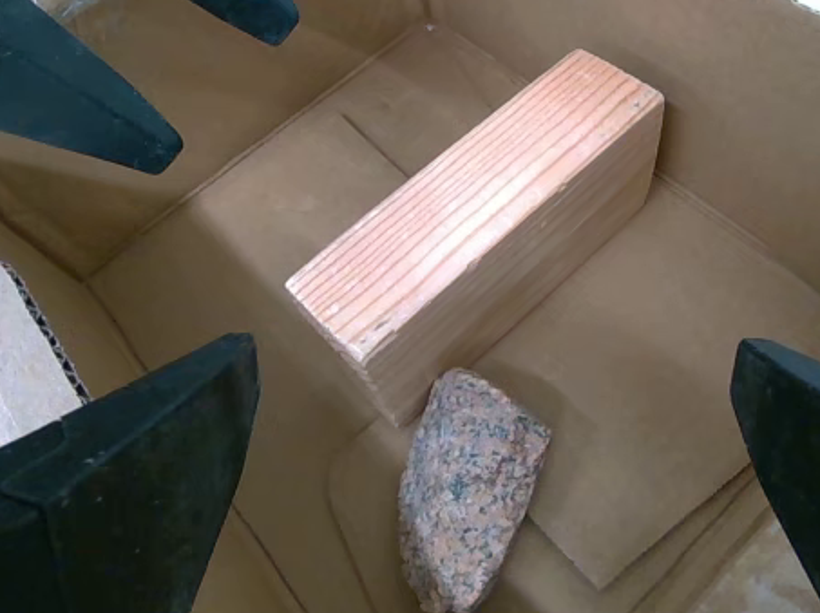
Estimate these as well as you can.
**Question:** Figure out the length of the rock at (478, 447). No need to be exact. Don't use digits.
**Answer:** Six centimetres

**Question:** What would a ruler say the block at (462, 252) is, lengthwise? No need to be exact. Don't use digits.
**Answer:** Twelve centimetres

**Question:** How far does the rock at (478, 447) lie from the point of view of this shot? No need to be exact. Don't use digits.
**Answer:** Twenty centimetres

